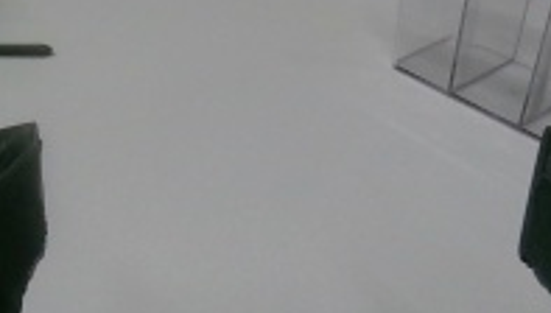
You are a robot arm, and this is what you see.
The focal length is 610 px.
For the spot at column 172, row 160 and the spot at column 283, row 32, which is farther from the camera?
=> spot at column 283, row 32
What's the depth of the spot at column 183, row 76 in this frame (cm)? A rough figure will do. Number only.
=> 35
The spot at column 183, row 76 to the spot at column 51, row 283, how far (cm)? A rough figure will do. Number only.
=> 16
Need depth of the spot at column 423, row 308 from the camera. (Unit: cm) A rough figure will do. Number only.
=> 22
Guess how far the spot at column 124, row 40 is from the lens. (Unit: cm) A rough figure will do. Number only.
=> 39
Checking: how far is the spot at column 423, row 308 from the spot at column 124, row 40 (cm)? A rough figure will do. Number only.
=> 26
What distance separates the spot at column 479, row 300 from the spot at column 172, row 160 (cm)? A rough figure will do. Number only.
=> 15
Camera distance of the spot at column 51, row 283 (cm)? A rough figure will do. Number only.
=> 23
